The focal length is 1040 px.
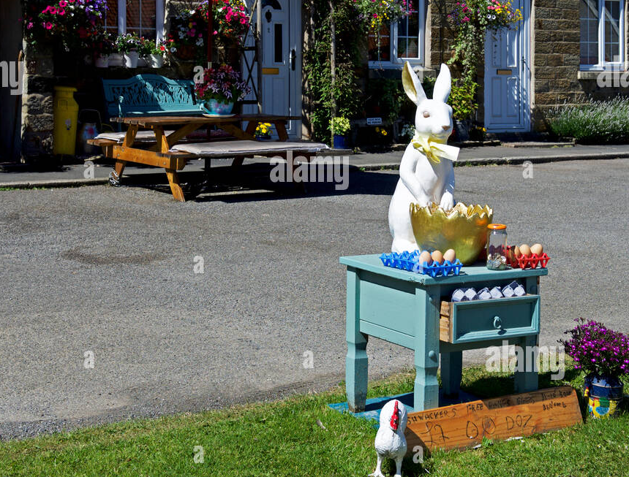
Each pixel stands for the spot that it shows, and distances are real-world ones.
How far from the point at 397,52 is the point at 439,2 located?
1.22m

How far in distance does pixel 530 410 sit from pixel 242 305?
9.38ft

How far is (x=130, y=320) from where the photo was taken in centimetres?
667

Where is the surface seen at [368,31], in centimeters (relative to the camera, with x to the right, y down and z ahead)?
(90, -348, 1724)

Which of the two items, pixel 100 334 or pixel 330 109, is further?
pixel 330 109

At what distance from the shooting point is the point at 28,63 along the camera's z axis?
13.8 m

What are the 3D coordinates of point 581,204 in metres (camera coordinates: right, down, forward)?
(3.13, -0.40, 12.13)

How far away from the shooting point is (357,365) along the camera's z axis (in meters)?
4.84

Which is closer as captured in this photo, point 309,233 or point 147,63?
point 309,233

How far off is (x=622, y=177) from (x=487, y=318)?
10934 mm

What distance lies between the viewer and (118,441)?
447cm

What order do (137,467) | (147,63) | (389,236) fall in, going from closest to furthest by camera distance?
(137,467) → (389,236) → (147,63)

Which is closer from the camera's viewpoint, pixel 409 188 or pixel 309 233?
pixel 409 188

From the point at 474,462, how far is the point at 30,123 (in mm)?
10889

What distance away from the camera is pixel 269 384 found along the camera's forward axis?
5441 millimetres

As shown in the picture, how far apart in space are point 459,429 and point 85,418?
1.73m

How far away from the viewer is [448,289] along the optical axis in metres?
4.52

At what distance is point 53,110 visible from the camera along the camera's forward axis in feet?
47.3

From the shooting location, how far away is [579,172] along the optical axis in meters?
15.5

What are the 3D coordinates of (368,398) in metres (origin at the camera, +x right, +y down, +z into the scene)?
(0.26, 0.78, 5.11)

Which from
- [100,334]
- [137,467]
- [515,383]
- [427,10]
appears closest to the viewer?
[137,467]

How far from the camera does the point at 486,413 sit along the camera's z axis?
4.57 meters

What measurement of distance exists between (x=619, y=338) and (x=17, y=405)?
2.87 metres
